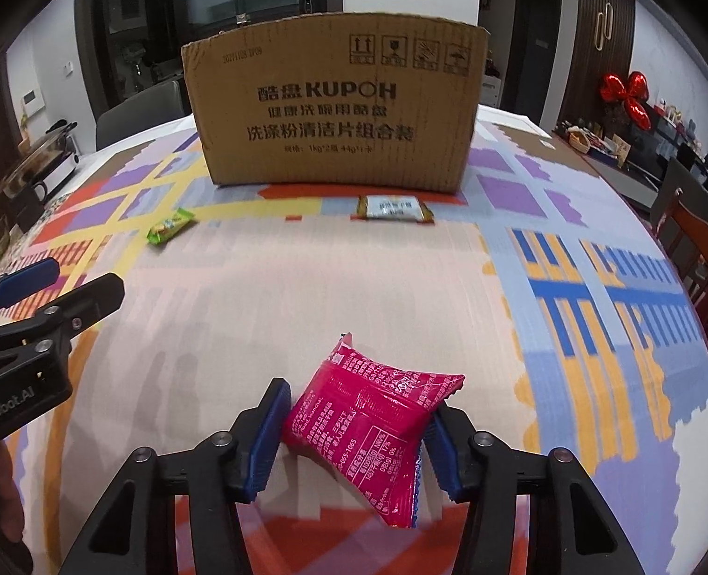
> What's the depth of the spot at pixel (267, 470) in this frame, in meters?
0.072 meters
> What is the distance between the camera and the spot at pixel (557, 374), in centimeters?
13.0 centimeters
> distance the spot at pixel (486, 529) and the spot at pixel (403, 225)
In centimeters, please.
19.6 centimeters
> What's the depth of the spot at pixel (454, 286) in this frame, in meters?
0.172 meters
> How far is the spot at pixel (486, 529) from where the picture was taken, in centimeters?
3.8 centimeters
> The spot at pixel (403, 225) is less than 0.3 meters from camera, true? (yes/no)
yes
